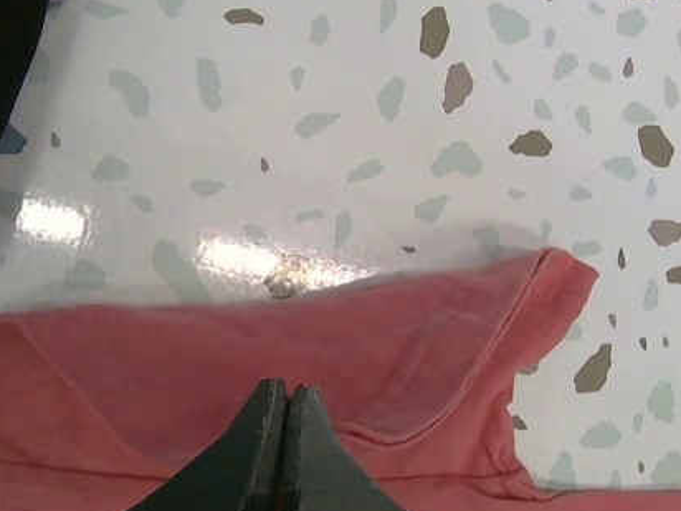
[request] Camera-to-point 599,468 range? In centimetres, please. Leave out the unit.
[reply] 27.7
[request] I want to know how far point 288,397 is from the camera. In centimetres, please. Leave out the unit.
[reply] 13.1
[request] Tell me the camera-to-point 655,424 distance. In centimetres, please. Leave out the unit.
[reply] 28.5
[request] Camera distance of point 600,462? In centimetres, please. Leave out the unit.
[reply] 27.7
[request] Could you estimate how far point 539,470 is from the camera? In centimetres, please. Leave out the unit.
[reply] 26.9
